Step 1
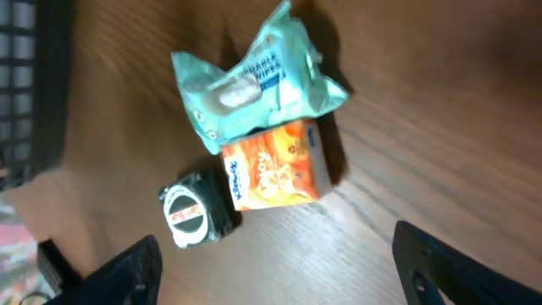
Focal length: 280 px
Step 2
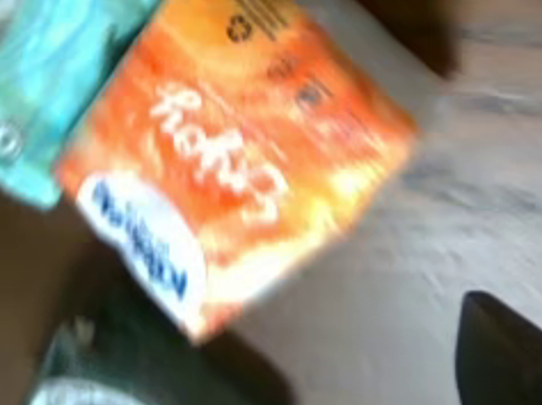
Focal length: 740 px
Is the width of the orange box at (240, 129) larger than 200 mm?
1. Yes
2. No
2
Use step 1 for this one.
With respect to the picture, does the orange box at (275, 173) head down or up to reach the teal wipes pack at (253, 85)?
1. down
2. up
2
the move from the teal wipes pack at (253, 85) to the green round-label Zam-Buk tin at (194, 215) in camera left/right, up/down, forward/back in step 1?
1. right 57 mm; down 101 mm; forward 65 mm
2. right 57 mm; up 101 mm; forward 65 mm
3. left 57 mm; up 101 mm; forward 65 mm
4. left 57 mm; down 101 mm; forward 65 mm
4
